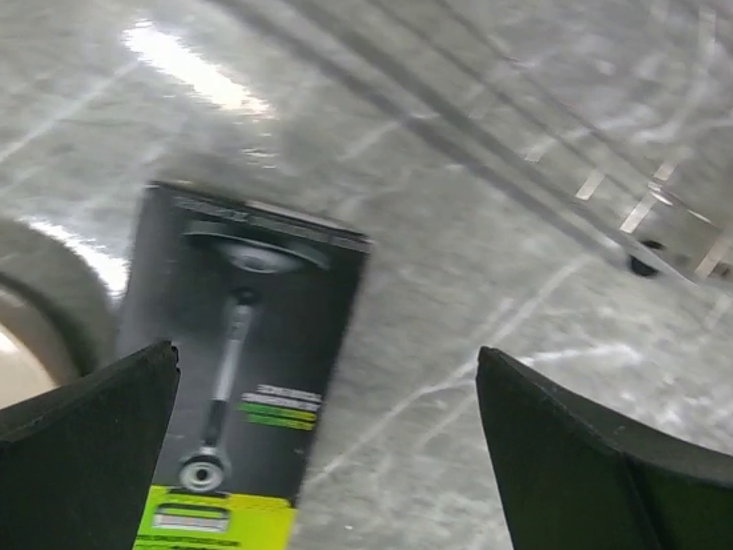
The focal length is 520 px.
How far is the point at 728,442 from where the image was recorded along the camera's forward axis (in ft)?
1.31

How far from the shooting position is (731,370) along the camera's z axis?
380 millimetres

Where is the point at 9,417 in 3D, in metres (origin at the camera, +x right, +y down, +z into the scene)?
(-0.061, 0.024, 0.086)

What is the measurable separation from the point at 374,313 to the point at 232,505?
0.405 feet

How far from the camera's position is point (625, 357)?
1.153 ft

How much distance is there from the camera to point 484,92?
11.12 inches

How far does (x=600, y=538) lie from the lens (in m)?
0.08

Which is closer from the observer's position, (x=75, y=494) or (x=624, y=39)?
(x=75, y=494)

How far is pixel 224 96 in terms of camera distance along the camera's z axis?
248 millimetres

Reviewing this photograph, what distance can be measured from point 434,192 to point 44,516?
0.789ft

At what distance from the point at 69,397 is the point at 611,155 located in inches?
12.15

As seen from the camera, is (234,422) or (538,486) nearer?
(538,486)

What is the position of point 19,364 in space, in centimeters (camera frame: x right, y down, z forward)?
(-16.6, 4.2, 23.9)

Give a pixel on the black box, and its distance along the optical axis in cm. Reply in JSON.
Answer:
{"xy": [236, 372], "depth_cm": 22.5}

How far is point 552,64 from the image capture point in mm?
289

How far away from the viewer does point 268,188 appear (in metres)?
0.26

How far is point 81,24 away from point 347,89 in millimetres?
122

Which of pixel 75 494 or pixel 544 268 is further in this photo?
pixel 544 268
